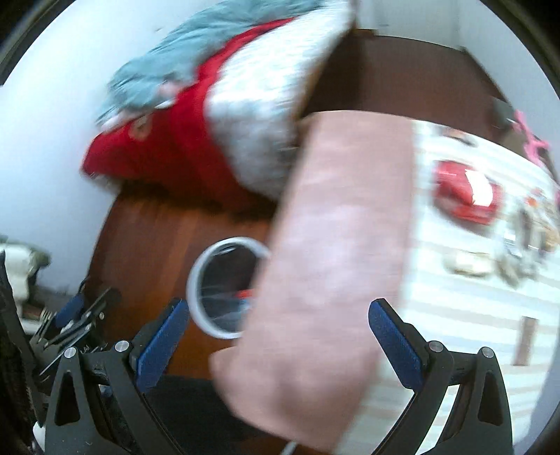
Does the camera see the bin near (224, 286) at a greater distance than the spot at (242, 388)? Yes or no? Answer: yes
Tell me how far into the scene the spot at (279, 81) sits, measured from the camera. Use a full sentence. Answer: In camera coordinates, the spot at (279, 81) has a depth of 403 millimetres.
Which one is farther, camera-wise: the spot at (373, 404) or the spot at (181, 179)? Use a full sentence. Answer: As for the spot at (373, 404) and the spot at (181, 179), the farther away is the spot at (181, 179).
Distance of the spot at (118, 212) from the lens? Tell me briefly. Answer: The spot at (118, 212) sits 1363 millimetres from the camera.
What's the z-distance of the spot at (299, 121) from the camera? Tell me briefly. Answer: The spot at (299, 121) sits 457 millimetres from the camera.
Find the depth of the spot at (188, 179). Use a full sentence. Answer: From the lens, the spot at (188, 179) is about 750 millimetres away.
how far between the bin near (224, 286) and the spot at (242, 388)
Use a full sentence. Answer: The Euclidean distance from the bin near (224, 286) to the spot at (242, 388) measures 417 millimetres.
